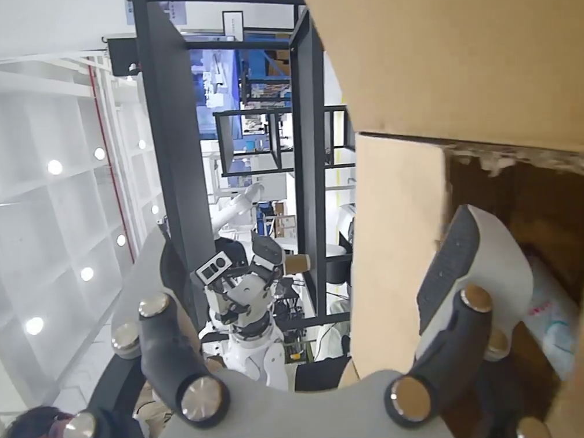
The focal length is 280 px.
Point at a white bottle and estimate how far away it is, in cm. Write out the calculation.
Location: (551, 319)
Edge pixels: (528, 329), (572, 301)
Size in pixels = √((572 − 528)² + (329 − 301)²) = 52 px
True size ≈ 3.7 cm
Depth = focal length × true size / size in pixels = 280 × 3.7 / 52 = 19.9 cm
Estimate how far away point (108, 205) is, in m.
4.64
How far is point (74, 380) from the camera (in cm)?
338.0
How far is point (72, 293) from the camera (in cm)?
380.2
